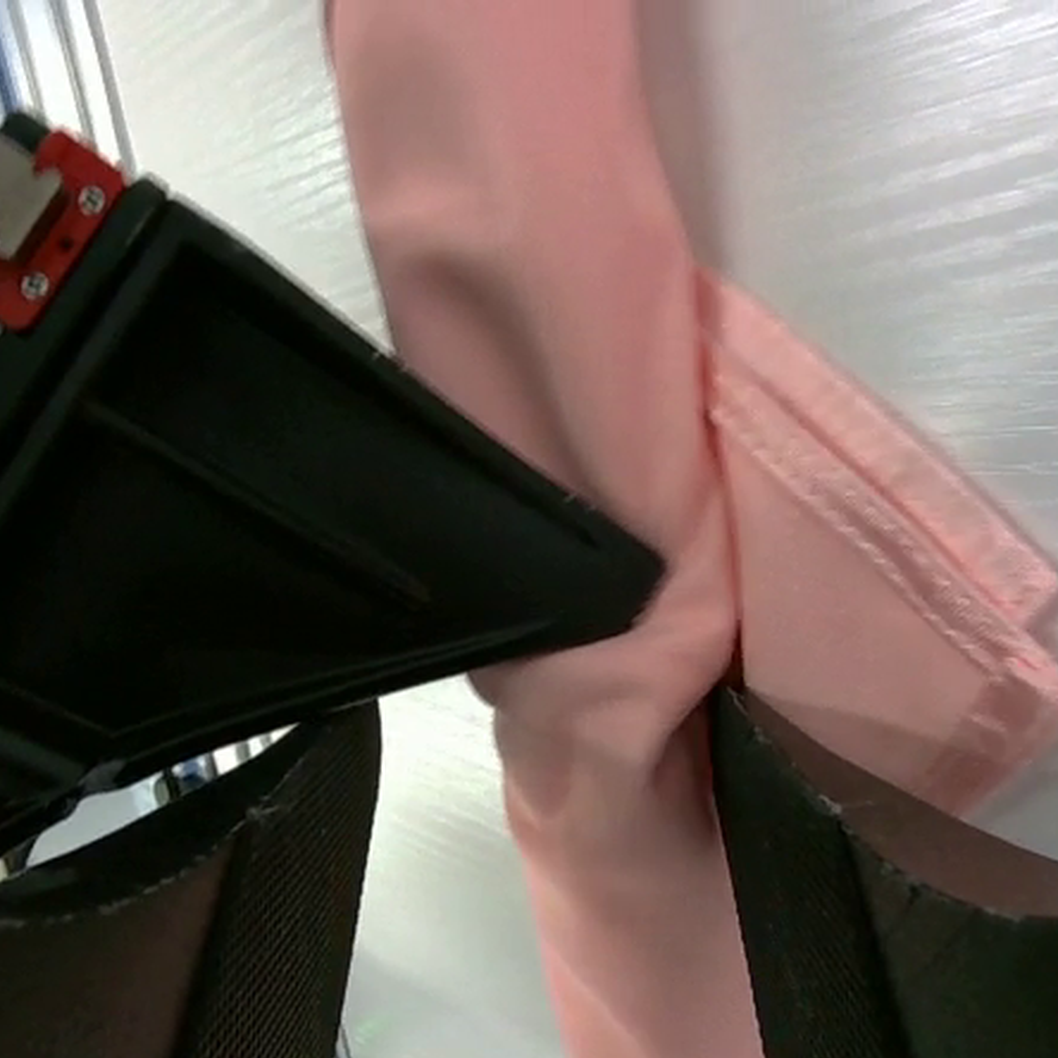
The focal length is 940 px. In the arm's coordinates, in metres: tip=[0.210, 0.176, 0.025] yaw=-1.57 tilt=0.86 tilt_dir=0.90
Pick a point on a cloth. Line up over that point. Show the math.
Cloth: at (842, 573)
Going straight down, the gripper lands at: (543, 704)
Error right in the picture ~ 0.038 m
Error up in the picture ~ 0.027 m
Picture right, in the arm's axes = (cos(yaw), sin(yaw)) = (cos(-1.57), sin(-1.57)) = (0.001, -1.000)
Picture up, in the arm's axes = (-sin(yaw), cos(yaw)) = (1.000, 0.001)
Move = error right * picture right + error up * picture up = 0.038 * (0.001, -1.000) + 0.027 * (1.000, 0.001) = (0.027, -0.038) m
Target = tip + move = (0.210, 0.176) + (0.027, -0.038) = (0.237, 0.138) m
Length of the move = sqrt(0.027**2 + (-0.038)**2) = 0.047 m
Lined up before the move (within 0.02 m)? 0.047 >= 0.02, so no
